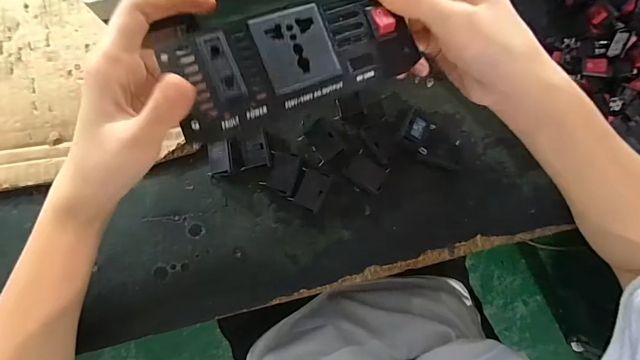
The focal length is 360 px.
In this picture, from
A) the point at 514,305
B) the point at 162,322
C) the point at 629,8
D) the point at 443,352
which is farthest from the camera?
the point at 514,305

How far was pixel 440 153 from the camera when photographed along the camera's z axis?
0.306 meters

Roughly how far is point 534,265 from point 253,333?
0.905 metres

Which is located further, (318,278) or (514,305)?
(514,305)

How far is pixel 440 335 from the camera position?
389mm

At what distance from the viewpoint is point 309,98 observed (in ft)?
0.663

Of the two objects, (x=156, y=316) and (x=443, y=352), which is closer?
(x=156, y=316)

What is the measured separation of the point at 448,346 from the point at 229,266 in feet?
0.832

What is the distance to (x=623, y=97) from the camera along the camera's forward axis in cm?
30.8

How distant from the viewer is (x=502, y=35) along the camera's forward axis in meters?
0.203

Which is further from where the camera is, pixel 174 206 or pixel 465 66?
pixel 174 206

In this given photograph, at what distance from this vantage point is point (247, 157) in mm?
296

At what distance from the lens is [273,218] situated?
30.3cm

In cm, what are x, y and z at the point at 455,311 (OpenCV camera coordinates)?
(16.0, 15.6, 42.2)

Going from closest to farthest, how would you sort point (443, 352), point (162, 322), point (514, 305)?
point (162, 322), point (443, 352), point (514, 305)

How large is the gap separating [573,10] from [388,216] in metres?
0.243

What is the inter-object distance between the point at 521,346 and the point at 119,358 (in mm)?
1115

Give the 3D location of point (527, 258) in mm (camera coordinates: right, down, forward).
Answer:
(598, 228, 1041)

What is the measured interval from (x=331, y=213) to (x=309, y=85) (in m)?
0.136

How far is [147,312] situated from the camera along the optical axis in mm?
282

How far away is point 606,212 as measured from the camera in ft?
0.883

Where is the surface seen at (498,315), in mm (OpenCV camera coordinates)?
(509, 388, 1022)

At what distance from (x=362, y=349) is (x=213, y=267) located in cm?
20.0
